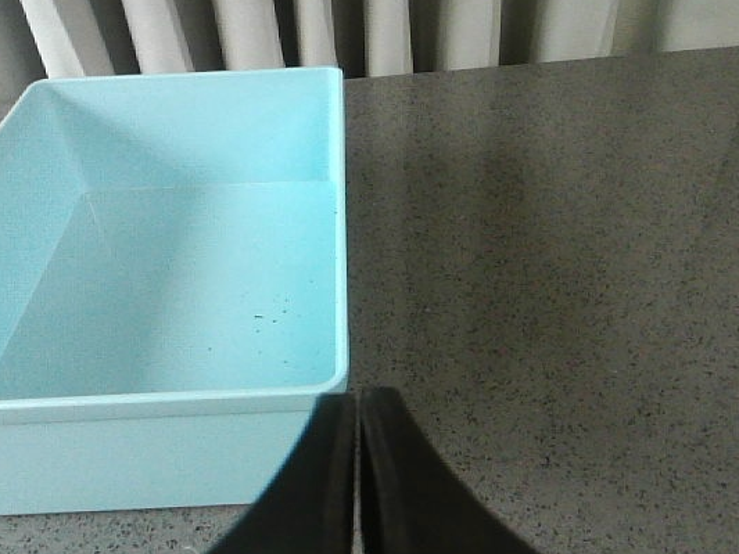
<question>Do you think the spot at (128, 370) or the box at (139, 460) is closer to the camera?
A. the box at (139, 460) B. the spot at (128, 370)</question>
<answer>A</answer>
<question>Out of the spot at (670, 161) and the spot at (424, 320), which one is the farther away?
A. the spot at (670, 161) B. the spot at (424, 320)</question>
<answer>A</answer>
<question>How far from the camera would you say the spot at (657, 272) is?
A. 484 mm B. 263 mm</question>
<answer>A</answer>
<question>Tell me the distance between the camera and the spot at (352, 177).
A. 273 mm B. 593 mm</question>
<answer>B</answer>
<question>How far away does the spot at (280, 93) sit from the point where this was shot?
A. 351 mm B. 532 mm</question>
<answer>B</answer>
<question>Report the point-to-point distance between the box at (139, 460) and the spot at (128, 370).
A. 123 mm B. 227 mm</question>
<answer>A</answer>
